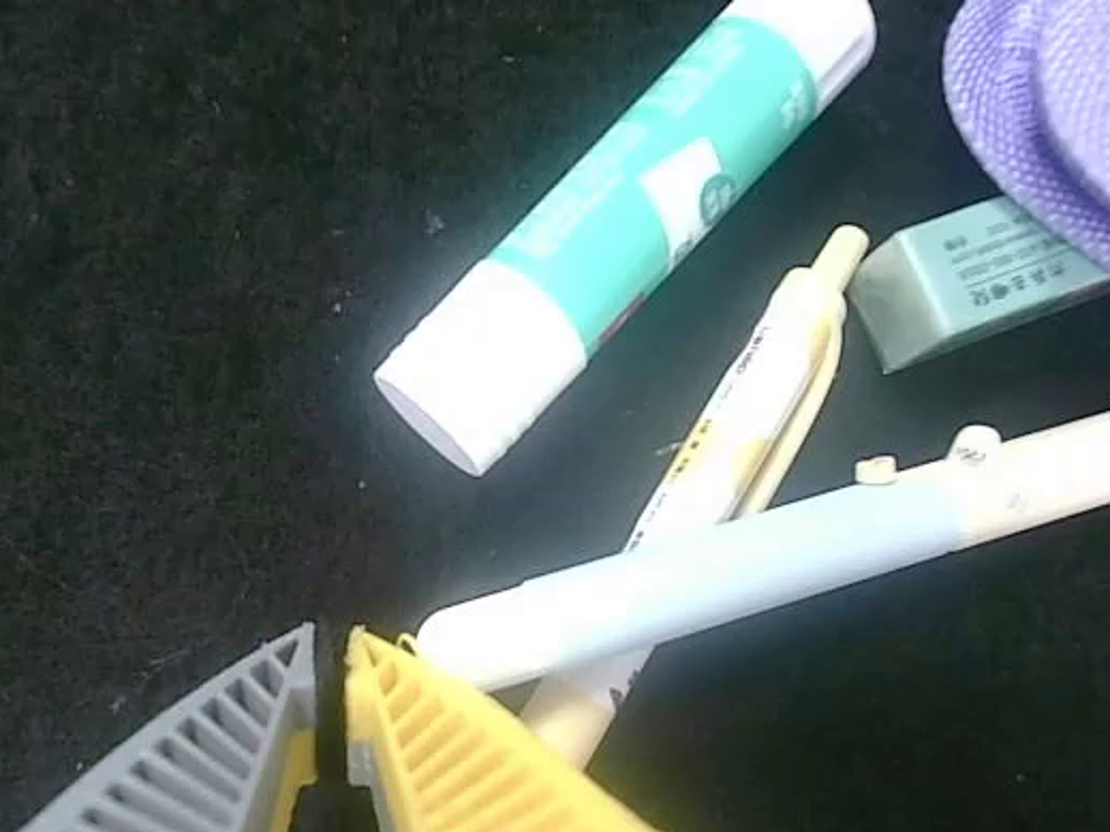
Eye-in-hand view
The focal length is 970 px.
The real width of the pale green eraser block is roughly 2 centimeters.
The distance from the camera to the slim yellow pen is 13 centimeters.
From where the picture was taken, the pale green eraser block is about 13 centimeters away.
